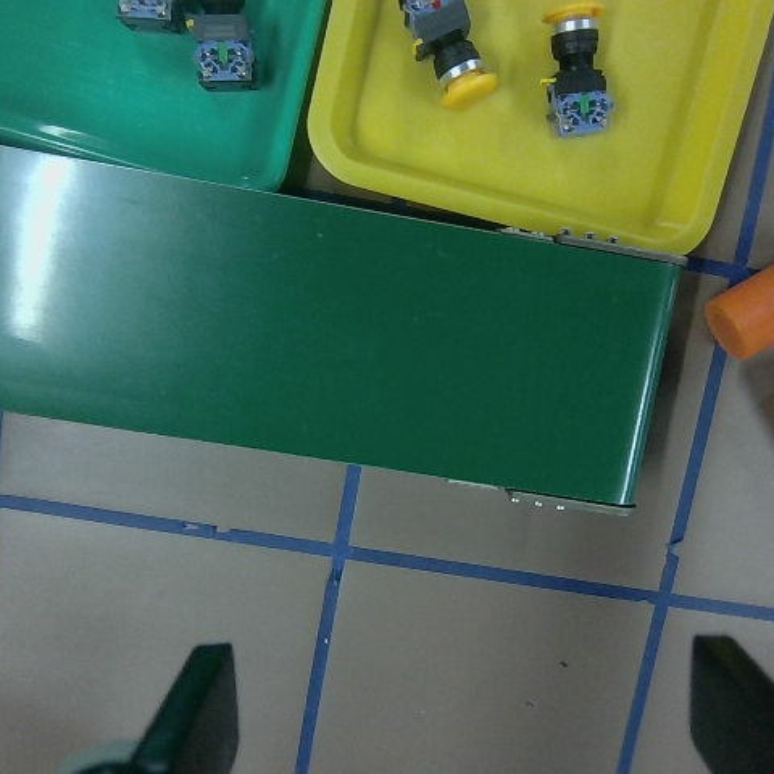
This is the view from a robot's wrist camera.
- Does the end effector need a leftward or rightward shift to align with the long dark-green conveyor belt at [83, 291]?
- left
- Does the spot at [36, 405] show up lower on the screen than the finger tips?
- no
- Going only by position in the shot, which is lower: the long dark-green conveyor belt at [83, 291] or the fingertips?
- the fingertips
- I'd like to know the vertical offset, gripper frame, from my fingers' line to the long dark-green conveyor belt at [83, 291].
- 0.082 m up
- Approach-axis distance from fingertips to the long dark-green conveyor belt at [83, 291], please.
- 0.280 m
